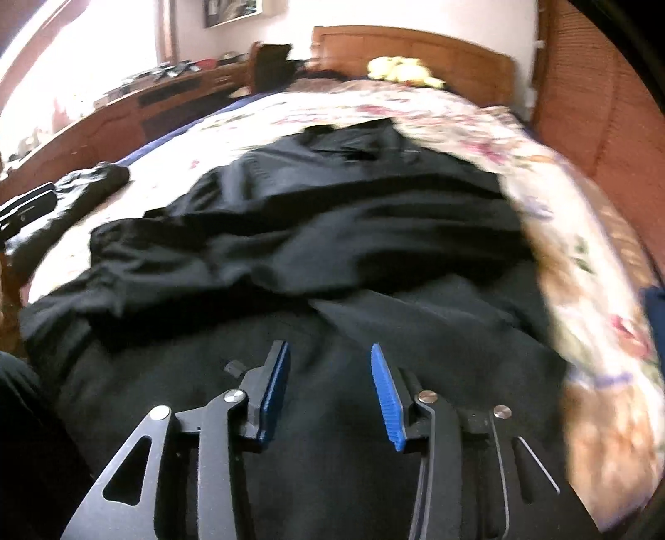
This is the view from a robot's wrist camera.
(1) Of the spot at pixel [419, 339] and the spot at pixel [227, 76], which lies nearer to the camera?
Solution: The spot at pixel [419, 339].
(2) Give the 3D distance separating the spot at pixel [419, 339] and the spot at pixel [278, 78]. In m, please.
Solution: 1.645 meters.
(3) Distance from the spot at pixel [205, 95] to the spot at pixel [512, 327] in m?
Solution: 1.787 meters.
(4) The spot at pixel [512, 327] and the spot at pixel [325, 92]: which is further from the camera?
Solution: The spot at pixel [325, 92].
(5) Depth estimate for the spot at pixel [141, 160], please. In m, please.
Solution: 0.537 meters.
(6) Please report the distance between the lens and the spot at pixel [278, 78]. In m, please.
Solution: 1.165 meters.
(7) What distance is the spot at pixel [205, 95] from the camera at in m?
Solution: 1.162 meters.
